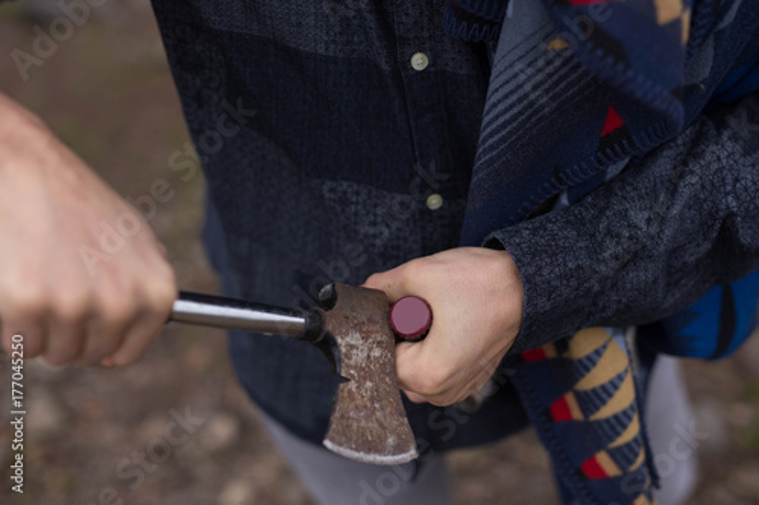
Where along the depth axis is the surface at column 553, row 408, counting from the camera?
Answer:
About 36.0 in.
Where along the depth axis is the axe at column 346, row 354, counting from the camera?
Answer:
About 31.2 in.
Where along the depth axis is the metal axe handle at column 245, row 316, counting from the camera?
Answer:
About 30.2 in.
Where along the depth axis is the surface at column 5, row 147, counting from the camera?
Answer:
About 26.3 in.
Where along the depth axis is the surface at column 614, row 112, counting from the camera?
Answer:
About 29.5 in.
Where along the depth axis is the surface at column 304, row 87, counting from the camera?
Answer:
About 32.6 in.
